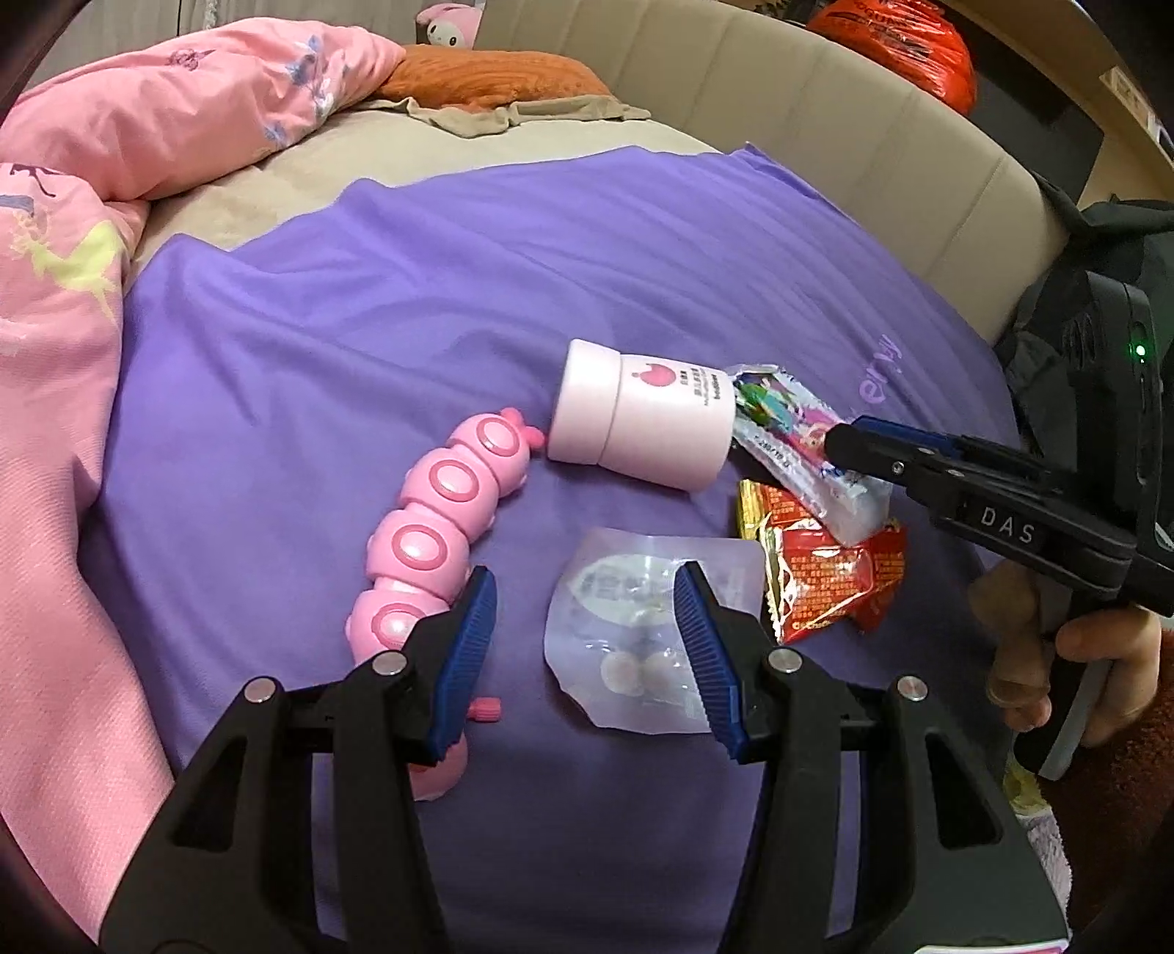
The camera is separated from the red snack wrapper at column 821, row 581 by 15.4 centimeters.
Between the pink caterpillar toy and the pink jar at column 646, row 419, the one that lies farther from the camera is the pink jar.
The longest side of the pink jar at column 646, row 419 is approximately 6.6 centimeters.
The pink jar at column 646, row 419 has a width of 4.7 centimeters.
